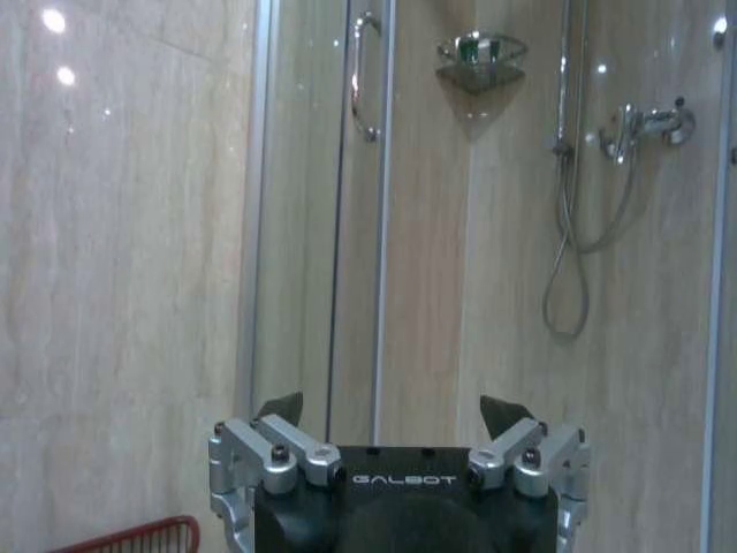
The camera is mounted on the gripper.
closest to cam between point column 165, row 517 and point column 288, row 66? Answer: point column 165, row 517
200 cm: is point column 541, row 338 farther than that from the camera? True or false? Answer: false
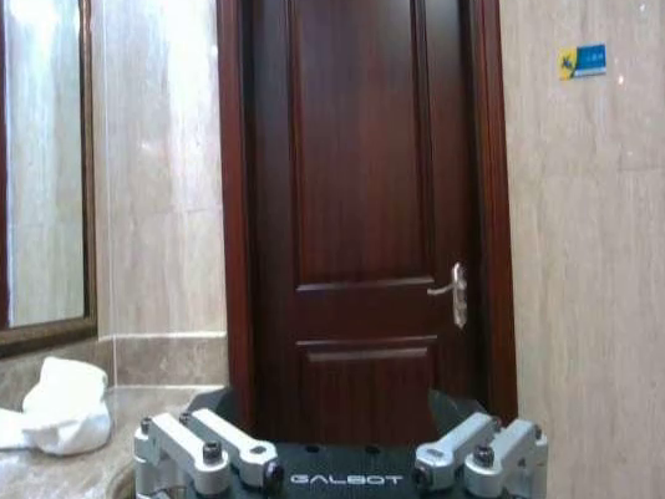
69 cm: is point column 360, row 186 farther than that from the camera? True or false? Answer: true
